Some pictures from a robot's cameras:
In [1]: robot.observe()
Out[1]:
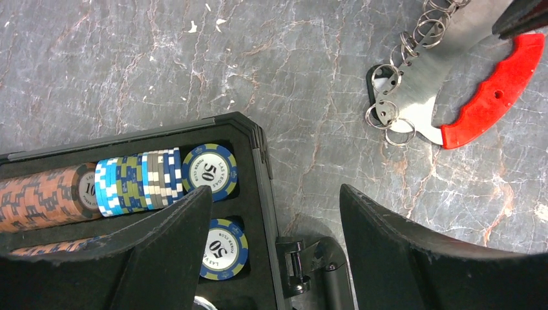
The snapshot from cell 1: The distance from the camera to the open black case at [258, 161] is 7 inches.
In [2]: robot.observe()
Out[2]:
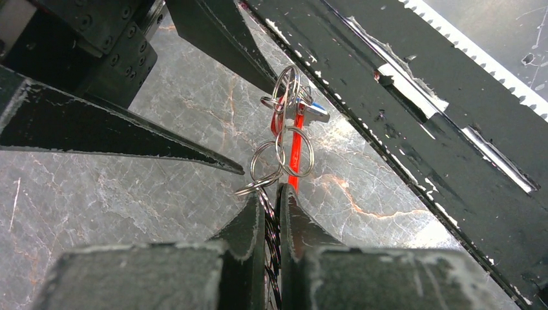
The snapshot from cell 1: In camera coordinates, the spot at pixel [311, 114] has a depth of 9 inches.
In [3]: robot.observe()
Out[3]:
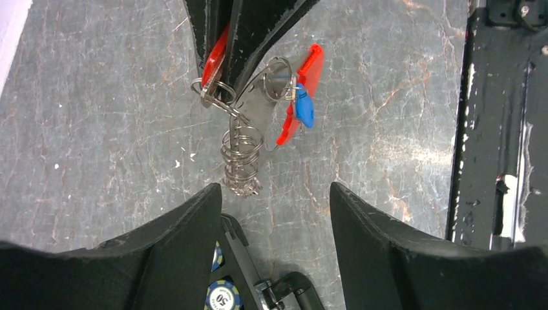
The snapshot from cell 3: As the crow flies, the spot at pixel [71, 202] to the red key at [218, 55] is 17 inches.
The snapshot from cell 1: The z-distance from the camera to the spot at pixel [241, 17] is 10 inches.
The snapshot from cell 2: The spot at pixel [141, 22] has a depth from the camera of 6 inches.
